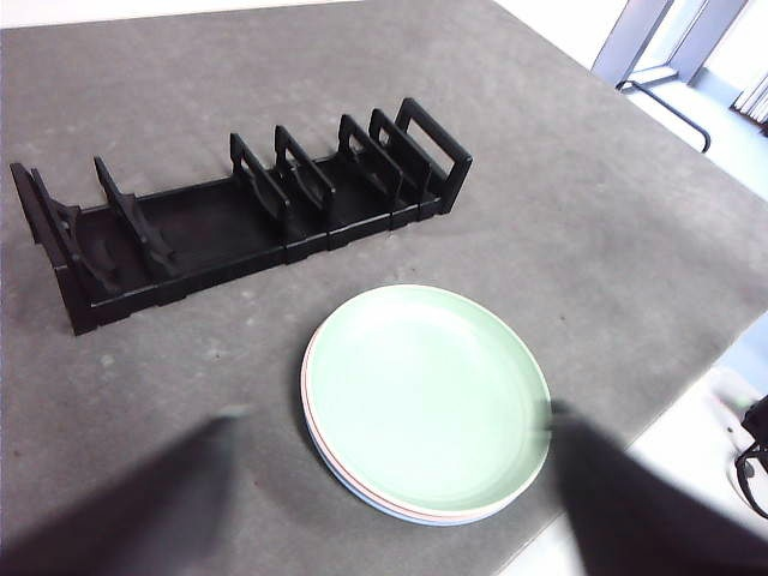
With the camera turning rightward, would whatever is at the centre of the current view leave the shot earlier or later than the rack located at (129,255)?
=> later
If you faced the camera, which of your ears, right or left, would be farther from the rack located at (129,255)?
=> left
